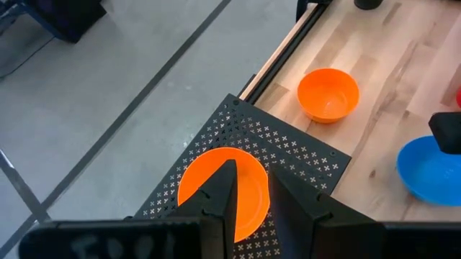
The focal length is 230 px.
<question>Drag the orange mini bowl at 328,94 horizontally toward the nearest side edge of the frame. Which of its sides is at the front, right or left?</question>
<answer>right</answer>
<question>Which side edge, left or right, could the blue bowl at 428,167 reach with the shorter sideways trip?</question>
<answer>right</answer>
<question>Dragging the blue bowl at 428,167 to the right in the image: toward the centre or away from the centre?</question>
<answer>away from the centre</answer>
